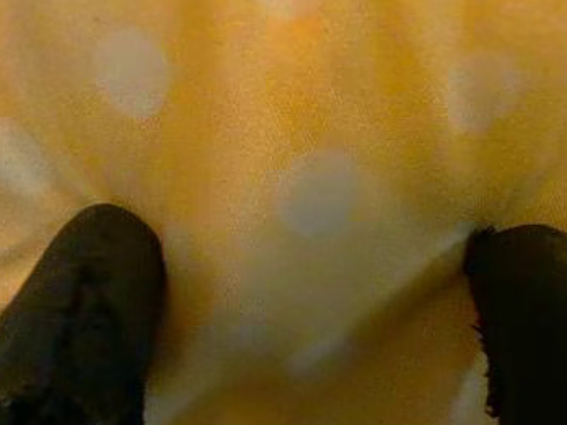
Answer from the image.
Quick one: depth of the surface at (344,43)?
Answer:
7.4 cm
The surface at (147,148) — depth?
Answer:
8.6 cm
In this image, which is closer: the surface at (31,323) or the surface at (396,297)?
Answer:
the surface at (31,323)
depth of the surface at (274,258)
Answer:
8.4 cm
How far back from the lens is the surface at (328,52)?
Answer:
7.5 cm
